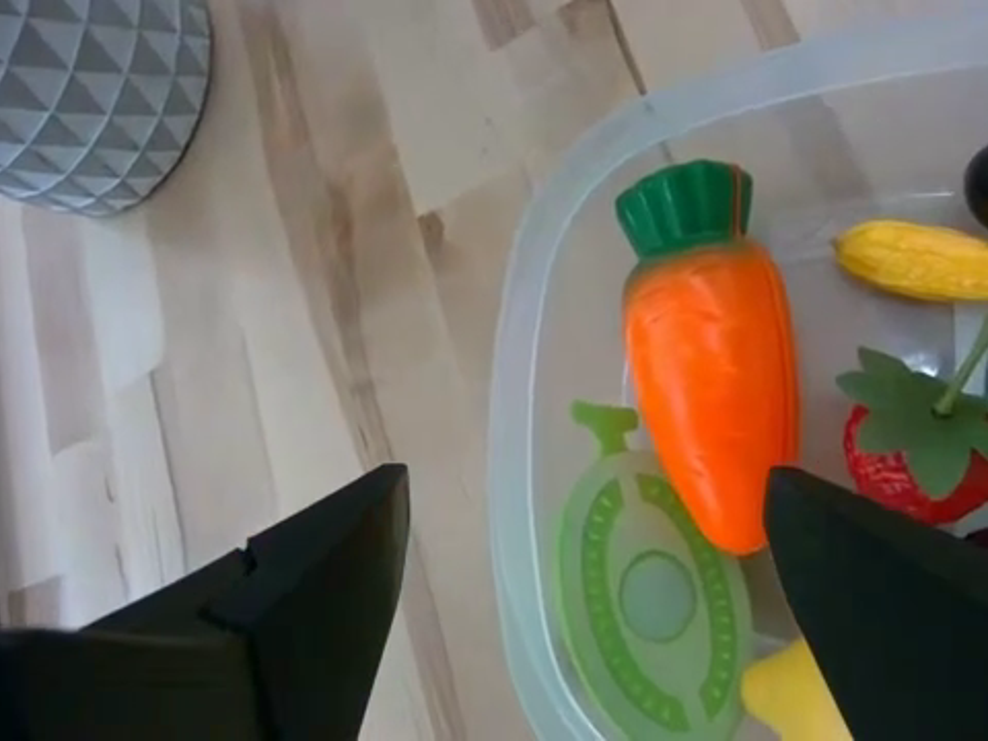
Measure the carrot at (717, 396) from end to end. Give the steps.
Physical size ≈ 9.7 cm
Edges: (679, 165), (744, 553)
Size in the image = √((744 - 679)² + (553 - 165)²) = 393 px
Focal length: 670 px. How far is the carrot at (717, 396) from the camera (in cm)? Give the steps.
Depth = focal length · physical size / size in the image = 670 · 9.7 / 393 = 16.5 cm
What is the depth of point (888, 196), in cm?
18.1
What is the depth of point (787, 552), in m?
0.098
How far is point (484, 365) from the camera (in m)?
0.249
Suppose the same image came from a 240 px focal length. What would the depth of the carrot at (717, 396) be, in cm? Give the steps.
Depth = focal length · physical size / size in the image = 240 · 9.7 / 393 = 5.9 cm
